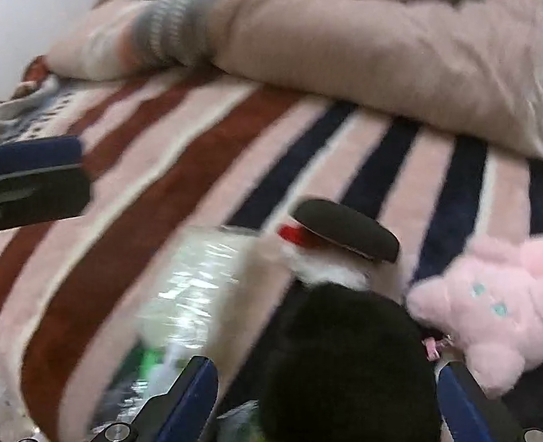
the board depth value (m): can't see any board
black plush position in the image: <353, 397>
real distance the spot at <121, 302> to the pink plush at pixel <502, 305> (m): 0.24
